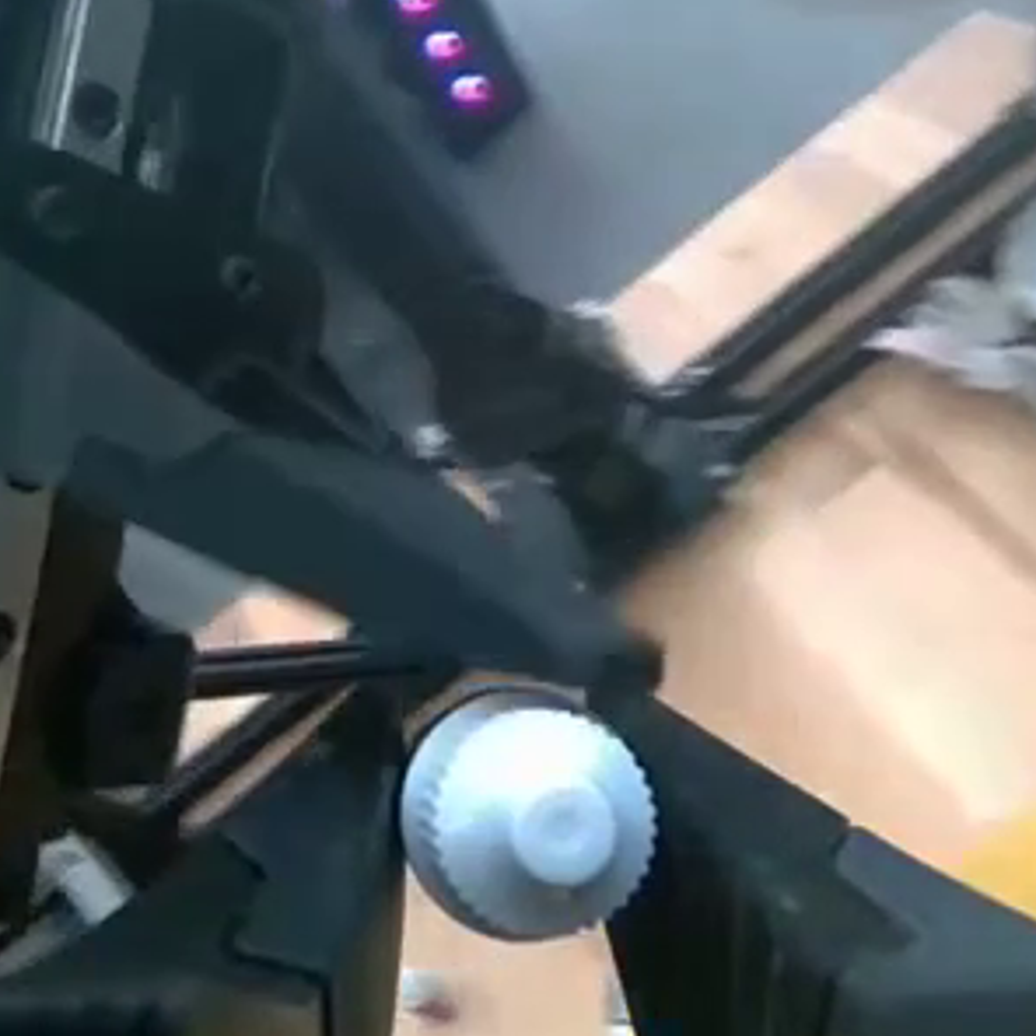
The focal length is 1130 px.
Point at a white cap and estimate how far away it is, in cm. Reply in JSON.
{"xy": [530, 820], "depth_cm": 7.6}
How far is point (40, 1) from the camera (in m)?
0.117
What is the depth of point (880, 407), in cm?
64.3
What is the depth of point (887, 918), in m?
0.064
